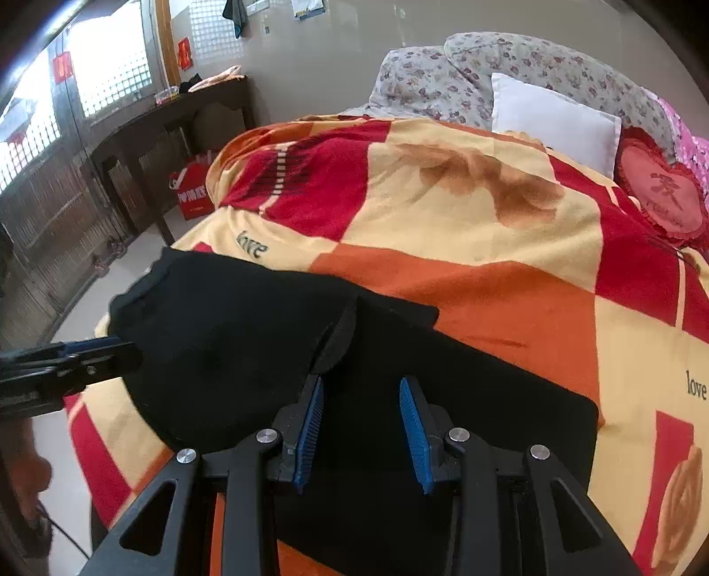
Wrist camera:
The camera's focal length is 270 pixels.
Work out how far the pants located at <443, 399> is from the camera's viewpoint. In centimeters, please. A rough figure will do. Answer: It's about 12 cm away.
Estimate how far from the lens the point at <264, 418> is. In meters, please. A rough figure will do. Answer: Roughly 0.13 m from the viewpoint.
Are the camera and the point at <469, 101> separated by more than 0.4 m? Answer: yes
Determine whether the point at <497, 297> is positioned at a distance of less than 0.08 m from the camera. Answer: no
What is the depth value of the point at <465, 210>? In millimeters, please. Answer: 231 mm, roughly.
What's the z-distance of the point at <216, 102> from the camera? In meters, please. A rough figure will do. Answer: It's 1.04 m away.
